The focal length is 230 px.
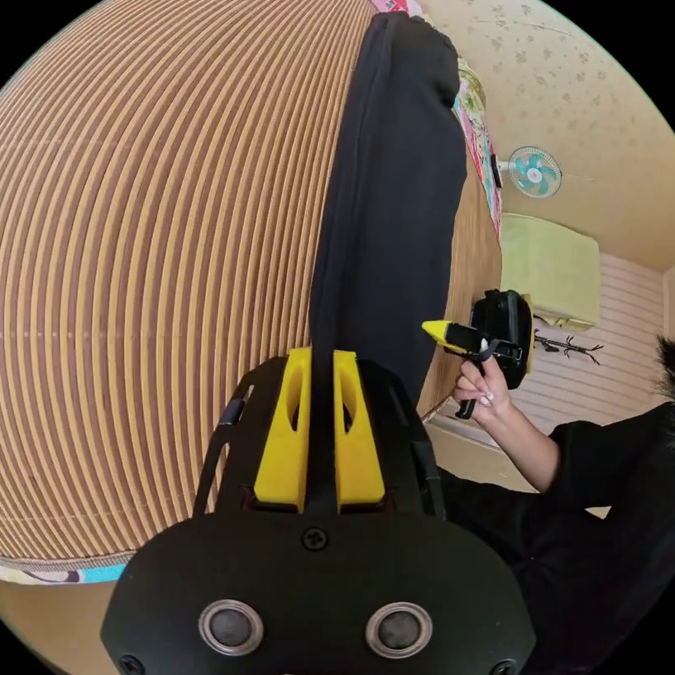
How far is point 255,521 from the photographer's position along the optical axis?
4.3cm

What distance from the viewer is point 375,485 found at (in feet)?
0.20

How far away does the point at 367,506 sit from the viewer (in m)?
0.06

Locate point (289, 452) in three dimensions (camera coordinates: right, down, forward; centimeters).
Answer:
(-1.5, 3.7, 6.8)

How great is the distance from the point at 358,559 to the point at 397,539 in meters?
0.01

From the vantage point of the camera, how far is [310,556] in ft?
0.12

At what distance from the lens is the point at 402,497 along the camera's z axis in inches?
2.25

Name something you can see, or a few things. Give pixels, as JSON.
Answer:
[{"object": "ribbed brown bamboo bed mat", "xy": [132, 241]}, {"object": "long black pants", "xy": [393, 200]}]

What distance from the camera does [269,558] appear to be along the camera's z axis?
0.04 metres

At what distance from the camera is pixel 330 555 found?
38mm

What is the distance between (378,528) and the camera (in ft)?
0.14

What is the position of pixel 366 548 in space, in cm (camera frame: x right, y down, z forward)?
(0.7, 4.8, 4.0)
